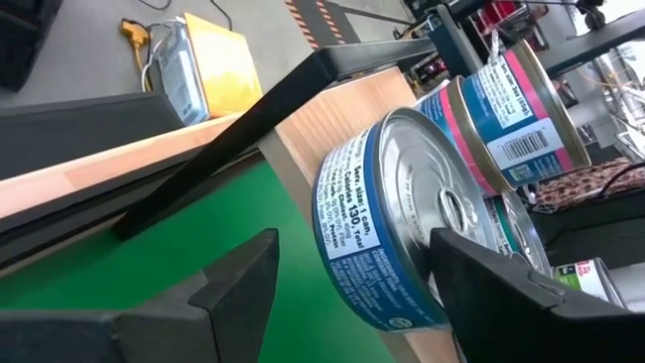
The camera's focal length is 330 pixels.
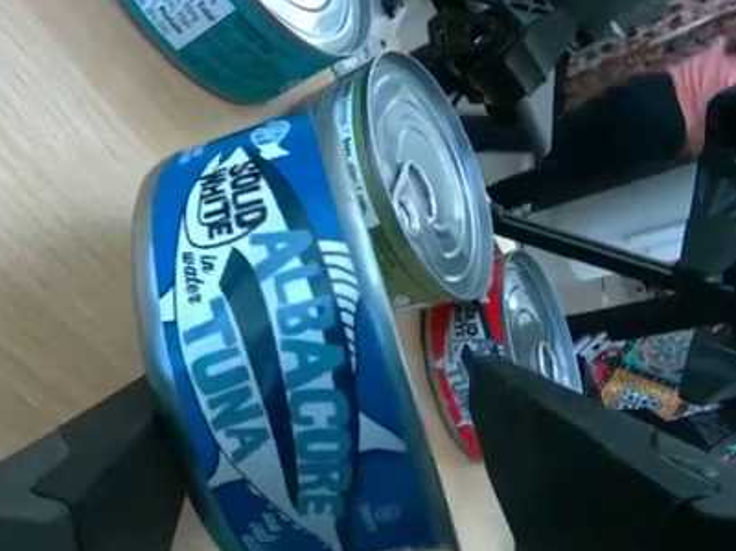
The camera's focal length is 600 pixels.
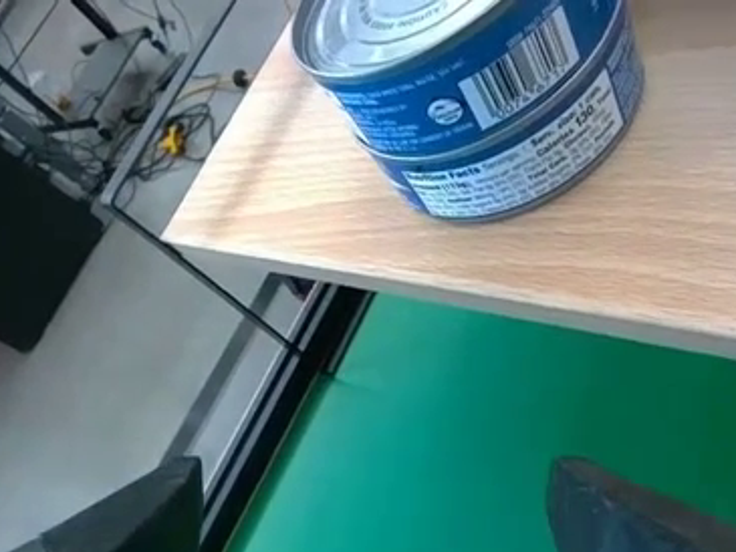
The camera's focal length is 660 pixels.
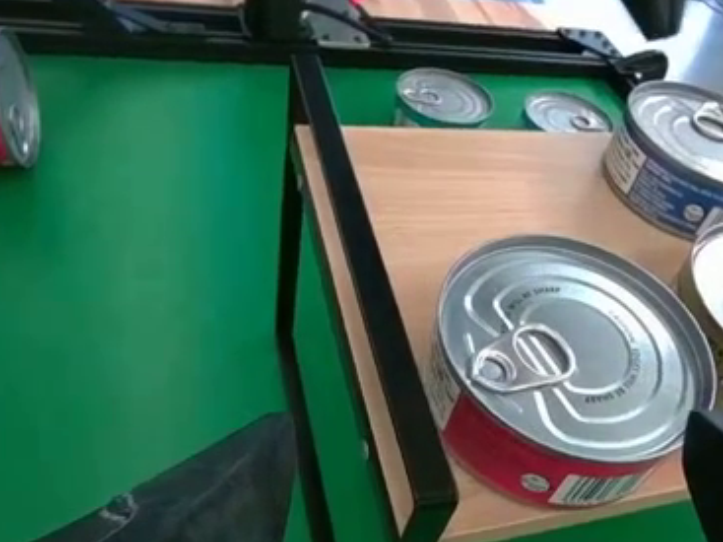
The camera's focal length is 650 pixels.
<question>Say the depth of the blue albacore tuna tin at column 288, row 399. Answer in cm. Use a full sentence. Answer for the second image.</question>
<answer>From where the picture was taken, the blue albacore tuna tin at column 288, row 399 is about 8 centimeters away.</answer>
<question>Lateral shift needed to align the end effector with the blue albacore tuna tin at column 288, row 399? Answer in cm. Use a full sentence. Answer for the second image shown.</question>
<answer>Compared with the fingertips, the blue albacore tuna tin at column 288, row 399 sits off to the side by 1 centimeter left.</answer>
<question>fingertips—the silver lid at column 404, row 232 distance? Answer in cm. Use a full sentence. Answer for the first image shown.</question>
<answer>The straight-line distance between the gripper tips and the silver lid at column 404, row 232 is 2 centimeters.</answer>
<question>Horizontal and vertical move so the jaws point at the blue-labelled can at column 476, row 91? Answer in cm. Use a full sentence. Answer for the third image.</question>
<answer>To line the gripper up with the blue-labelled can at column 476, row 91, it should move 3 centimeters right and 7 centimeters up.</answer>
